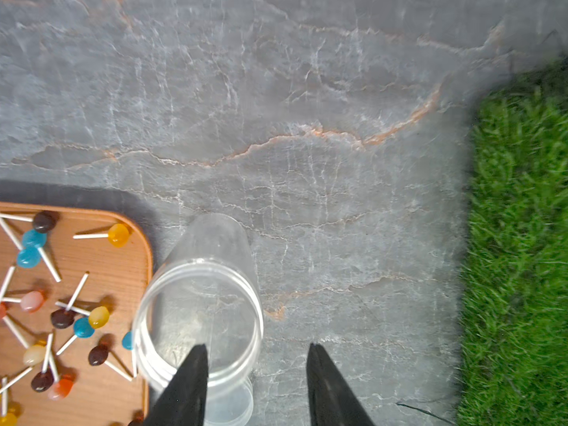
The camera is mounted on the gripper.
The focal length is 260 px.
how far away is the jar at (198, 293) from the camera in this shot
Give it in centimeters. 21.6 cm.
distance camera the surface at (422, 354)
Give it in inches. 10.7 in.
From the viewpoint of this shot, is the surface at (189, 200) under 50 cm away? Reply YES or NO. YES.
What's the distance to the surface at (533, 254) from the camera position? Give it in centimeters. 22.1 cm.
